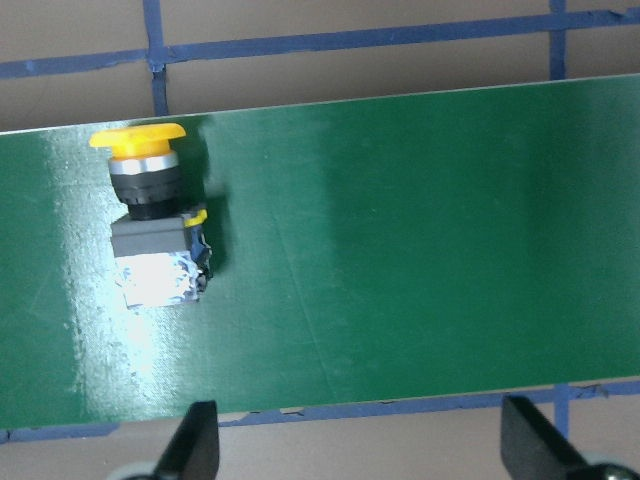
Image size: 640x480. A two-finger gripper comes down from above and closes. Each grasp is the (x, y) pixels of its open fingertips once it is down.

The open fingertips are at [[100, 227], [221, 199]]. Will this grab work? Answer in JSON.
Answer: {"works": true}

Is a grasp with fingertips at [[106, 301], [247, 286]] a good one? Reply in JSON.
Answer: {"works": true}

